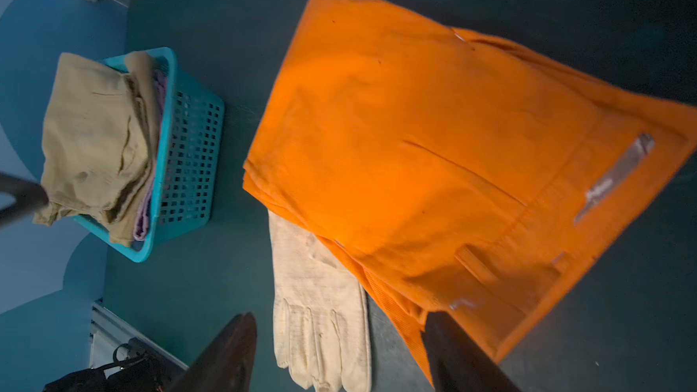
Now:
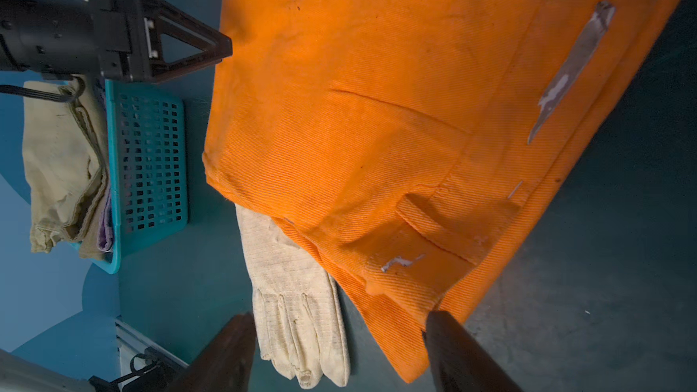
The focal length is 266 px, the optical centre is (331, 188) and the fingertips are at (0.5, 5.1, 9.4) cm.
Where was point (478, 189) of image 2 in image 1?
[527, 252]
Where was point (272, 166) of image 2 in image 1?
[332, 192]
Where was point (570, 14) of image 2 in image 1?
[619, 135]
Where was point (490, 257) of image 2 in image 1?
[537, 310]
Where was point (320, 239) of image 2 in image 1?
[378, 267]
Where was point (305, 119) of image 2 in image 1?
[373, 158]
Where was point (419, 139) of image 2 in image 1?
[481, 201]
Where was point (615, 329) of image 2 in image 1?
[617, 381]
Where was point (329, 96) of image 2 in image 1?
[400, 144]
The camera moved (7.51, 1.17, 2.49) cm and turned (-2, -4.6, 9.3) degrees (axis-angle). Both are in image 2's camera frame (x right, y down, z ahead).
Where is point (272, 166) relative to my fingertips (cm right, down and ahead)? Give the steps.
Same point in image 1: (332, 192)
Lens distortion: small
With the camera's turn undone = (332, 192) rotated by (2, 4.6, -9.3) degrees = (353, 181)
Disparity in x = 353 - 272 = 81 px
Pixels from centre = 353 - 331 = 22 px
Depth = (focal length * move right - pixels from centre * move ahead) / disparity = (266 * 7.51 - 22 * 2.49) / 81 = (1997.66 - 54.78) / 81 = 1942.88 / 81 = 24.0 cm
Right of the camera = (x - centre x) * depth / focal length = (272 - 331) * 24.0 / 266 = -5.3 cm
Down from the camera = (y - centre y) * depth / focal length = (166 - 188) * 24.0 / 266 = -2.0 cm
Offset = (right, down, depth) - fingertips = (-5.3, -2.0, 24.0) - (0.5, 5.1, 9.4) = (-5.8, -7.1, 14.6) cm
If I closed now, would that point be between the fingertips? no
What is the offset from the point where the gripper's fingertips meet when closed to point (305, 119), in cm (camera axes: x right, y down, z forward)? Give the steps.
Same point in image 1: (373, 158)
Lens distortion: small
With the camera's turn undone = (373, 158) rotated by (2, 4.6, -9.3) degrees = (389, 140)
Disparity in x = 389 - 305 = 84 px
Pixels from centre = 389 - 331 = 58 px
Depth = (focal length * move right - pixels from centre * move ahead) / disparity = (266 * 7.51 - 58 * 2.49) / 84 = (1997.66 - 144.42) / 84 = 1853.24 / 84 = 22.1 cm
Right of the camera ≈ -2.1 cm
Down from the camera ≈ -5.3 cm
Offset = (right, down, depth) - fingertips = (-2.1, -5.3, 22.1) - (0.5, 5.1, 9.4) = (-2.6, -10.4, 12.7) cm
If I closed now, would that point be between the fingertips? no
